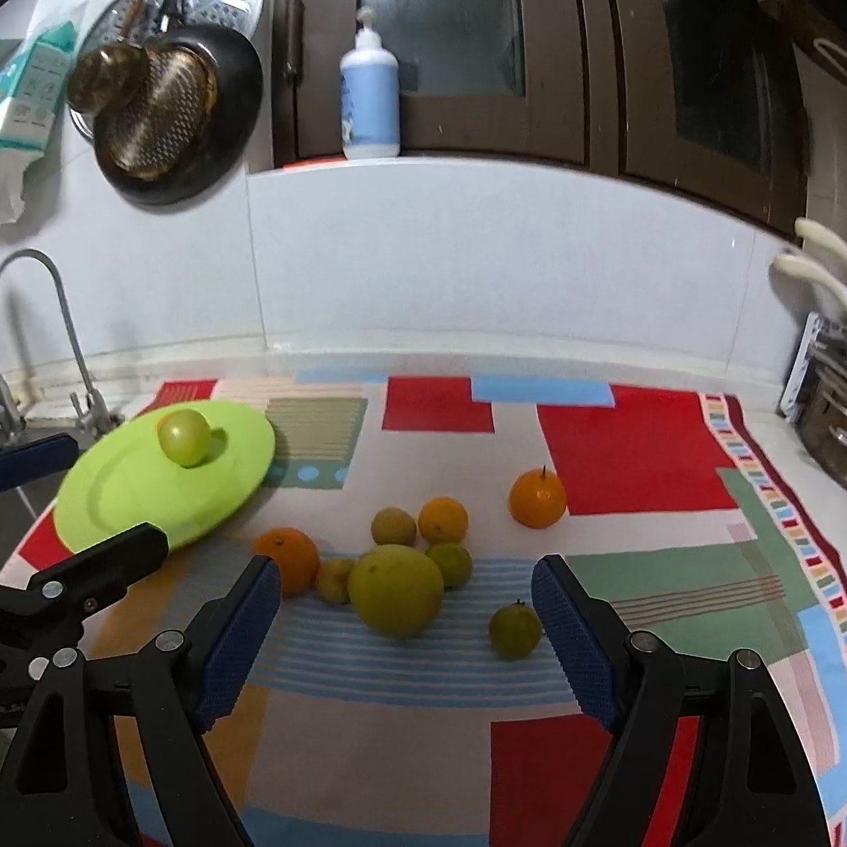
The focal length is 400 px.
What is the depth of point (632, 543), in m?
0.25
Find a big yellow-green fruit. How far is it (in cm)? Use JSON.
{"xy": [395, 584], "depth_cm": 18.4}
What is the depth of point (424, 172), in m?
0.32
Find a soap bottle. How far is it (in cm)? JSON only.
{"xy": [380, 107], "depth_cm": 28.8}
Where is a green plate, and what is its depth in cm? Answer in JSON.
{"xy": [124, 483], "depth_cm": 30.0}
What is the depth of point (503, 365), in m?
0.42
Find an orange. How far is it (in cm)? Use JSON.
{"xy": [290, 548], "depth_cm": 21.6}
